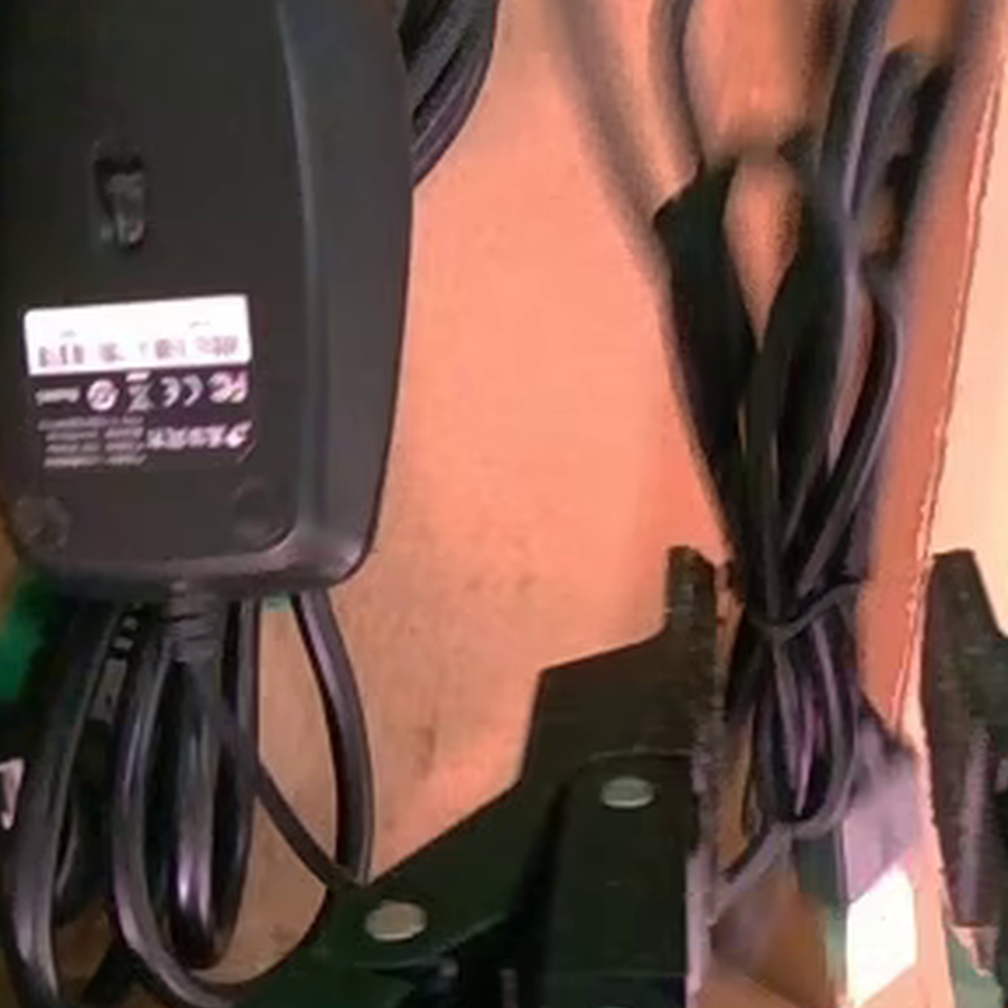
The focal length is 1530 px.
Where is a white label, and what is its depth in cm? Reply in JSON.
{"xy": [155, 330], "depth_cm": 19.2}
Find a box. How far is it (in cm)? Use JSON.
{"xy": [547, 502], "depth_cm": 29.0}
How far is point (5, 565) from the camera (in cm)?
22.4
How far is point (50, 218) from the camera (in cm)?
19.0
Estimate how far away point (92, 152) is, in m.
0.189
